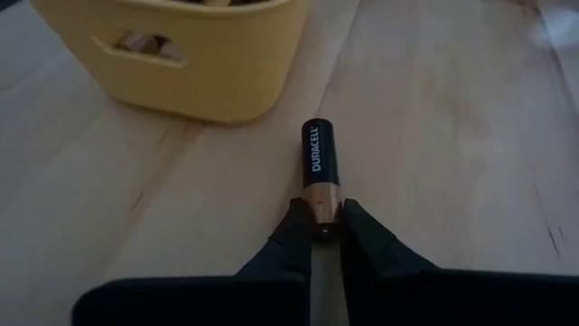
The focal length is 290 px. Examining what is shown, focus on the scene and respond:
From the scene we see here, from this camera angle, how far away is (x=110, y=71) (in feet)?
0.378

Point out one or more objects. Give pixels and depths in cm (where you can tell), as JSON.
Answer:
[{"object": "Duracell battery", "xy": [318, 172], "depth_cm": 10.6}, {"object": "yellow bin", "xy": [172, 50]}]

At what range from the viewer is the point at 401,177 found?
0.123 meters

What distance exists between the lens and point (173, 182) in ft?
0.371

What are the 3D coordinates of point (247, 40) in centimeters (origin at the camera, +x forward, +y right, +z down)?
(9.2, -1.4, -3.9)

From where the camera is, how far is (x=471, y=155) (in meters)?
0.133

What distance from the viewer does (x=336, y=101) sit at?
5.72 inches

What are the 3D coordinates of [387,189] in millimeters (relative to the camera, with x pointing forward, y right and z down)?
(119, 39, 10)

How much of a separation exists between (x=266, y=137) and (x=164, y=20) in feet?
0.193

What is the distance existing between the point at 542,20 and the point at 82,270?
0.997 ft

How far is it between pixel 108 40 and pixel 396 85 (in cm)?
13.2

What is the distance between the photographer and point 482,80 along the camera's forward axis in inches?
6.49

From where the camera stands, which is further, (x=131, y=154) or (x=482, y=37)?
(x=482, y=37)

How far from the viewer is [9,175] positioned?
110 mm

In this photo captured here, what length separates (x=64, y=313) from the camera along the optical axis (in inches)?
3.38

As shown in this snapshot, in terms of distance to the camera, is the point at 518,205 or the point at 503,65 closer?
the point at 518,205

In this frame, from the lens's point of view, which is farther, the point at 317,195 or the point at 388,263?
the point at 317,195
